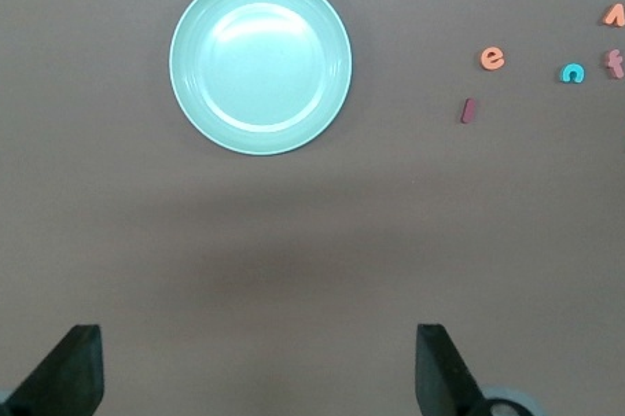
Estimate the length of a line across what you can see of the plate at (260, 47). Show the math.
Real span: about 19.7 cm
Edge pixels: (169, 63), (350, 63)
Apparent span = 350 - 169 = 181 px
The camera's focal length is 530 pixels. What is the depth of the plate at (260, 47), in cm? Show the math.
Distance from the camera = focal length * real span / apparent span = 530 * 19.7 / 181 = 57.7 cm
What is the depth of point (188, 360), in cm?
64.8
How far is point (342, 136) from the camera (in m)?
0.615
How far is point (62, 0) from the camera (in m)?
0.590
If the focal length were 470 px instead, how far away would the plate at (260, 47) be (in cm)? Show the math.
Distance from the camera = focal length * real span / apparent span = 470 * 19.7 / 181 = 51.2 cm
